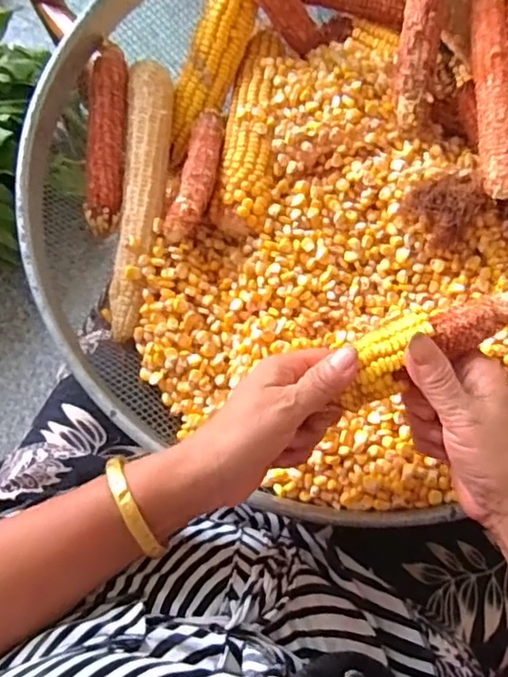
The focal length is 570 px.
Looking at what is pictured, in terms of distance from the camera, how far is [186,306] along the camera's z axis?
450mm

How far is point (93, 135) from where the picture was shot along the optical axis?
46.7cm

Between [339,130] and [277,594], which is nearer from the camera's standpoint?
[277,594]

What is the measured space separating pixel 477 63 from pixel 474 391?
0.898 ft

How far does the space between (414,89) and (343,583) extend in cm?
37.5

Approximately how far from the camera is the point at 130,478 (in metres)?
0.308

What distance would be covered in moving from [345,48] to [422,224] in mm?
179

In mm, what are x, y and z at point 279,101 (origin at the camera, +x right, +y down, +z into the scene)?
(24, -198, 489)

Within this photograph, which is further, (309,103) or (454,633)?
(309,103)

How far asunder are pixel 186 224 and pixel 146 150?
0.235 ft

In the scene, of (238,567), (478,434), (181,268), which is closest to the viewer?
(478,434)

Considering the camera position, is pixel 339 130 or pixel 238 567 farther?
pixel 339 130

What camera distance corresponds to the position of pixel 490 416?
0.299 metres

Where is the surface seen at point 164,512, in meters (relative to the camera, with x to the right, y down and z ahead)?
(-0.047, 0.095, 0.308)

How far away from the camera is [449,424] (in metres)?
0.306

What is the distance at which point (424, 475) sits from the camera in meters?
0.381

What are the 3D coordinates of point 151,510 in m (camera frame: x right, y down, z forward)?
(-0.053, 0.092, 0.304)

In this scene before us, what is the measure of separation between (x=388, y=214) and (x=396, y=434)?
0.177 meters

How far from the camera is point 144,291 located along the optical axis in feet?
1.474

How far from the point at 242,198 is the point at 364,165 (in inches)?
4.01

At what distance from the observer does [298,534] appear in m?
0.403

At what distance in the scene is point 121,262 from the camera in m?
0.455

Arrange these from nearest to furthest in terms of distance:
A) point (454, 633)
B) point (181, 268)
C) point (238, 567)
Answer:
1. point (238, 567)
2. point (454, 633)
3. point (181, 268)
